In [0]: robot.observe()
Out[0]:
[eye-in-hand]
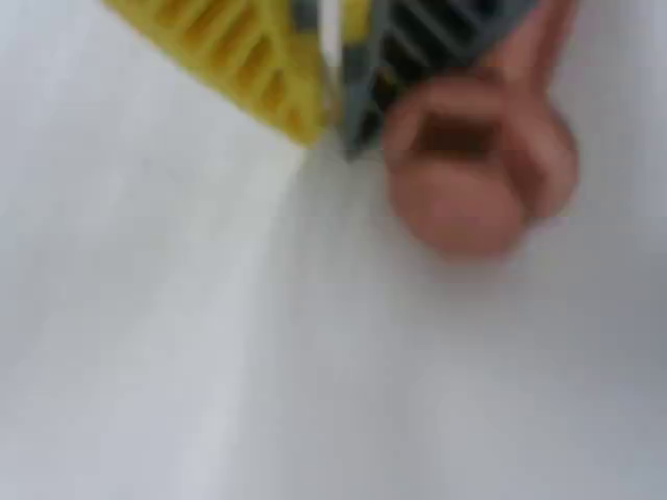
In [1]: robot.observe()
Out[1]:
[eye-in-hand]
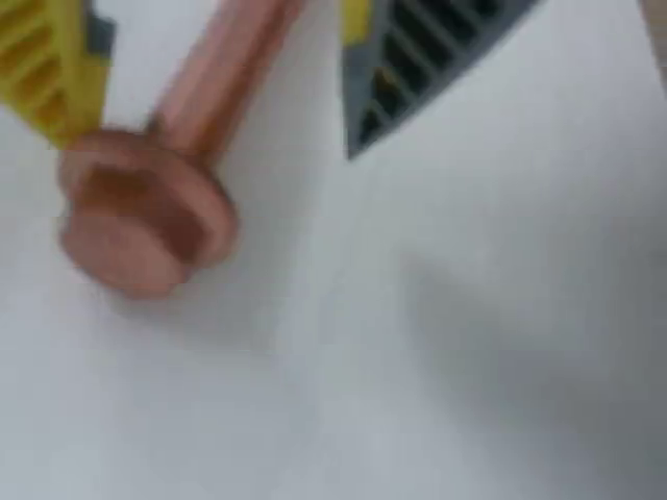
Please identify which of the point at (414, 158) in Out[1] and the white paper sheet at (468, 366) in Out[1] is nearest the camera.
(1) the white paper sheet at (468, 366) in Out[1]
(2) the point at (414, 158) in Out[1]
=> 2
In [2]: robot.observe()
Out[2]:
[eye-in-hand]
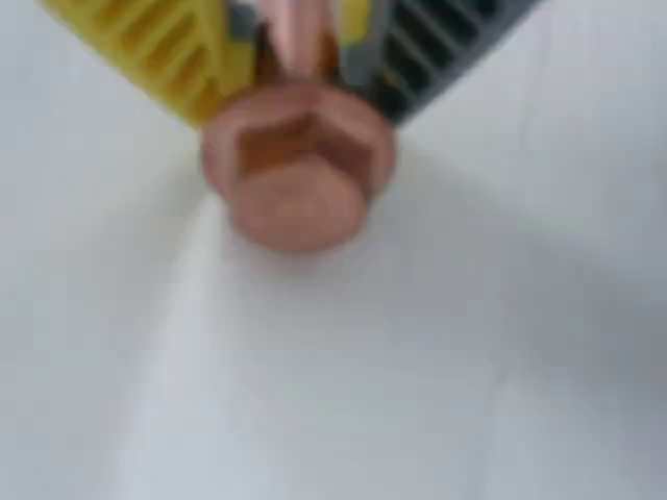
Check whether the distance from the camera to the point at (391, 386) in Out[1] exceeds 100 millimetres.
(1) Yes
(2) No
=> 1
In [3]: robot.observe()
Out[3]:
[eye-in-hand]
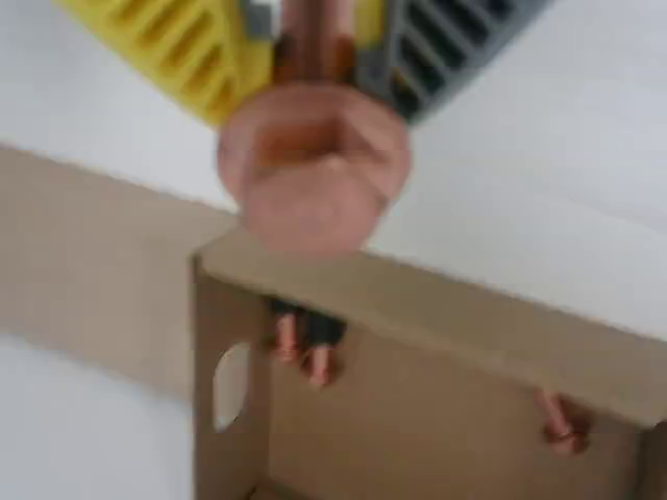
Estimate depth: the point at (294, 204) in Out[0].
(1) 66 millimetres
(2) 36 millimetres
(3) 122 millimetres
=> 3
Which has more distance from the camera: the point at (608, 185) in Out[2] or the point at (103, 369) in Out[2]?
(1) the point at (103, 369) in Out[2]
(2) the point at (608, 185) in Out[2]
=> 1
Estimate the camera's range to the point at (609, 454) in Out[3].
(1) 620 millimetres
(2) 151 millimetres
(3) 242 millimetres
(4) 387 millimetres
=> 3
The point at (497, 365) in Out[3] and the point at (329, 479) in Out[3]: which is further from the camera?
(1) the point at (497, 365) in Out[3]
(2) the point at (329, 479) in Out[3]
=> 2
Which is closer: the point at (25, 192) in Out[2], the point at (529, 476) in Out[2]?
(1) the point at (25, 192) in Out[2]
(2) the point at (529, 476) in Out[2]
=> 1
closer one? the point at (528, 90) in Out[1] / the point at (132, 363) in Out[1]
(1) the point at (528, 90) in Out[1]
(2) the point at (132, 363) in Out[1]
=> 1
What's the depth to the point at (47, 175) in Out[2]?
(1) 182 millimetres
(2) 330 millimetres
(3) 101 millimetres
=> 3
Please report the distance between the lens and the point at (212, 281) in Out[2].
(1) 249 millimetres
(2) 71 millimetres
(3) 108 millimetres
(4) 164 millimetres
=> 3
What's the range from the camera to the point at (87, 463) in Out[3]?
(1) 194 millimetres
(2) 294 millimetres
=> 2
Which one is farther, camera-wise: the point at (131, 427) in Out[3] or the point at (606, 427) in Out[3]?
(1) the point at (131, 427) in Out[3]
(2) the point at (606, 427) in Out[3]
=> 1
